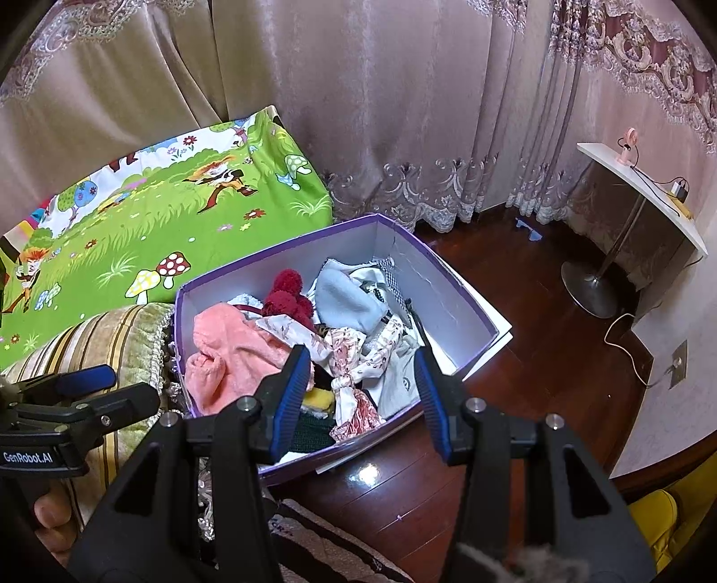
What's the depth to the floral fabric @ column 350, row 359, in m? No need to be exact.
0.30 m.
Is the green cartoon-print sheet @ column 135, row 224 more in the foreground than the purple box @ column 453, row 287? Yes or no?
No.
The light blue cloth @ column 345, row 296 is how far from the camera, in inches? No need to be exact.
14 in.
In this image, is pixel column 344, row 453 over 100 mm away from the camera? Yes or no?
Yes.
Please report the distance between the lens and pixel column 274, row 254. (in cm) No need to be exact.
35 cm.
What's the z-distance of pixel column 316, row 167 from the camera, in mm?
811 mm.
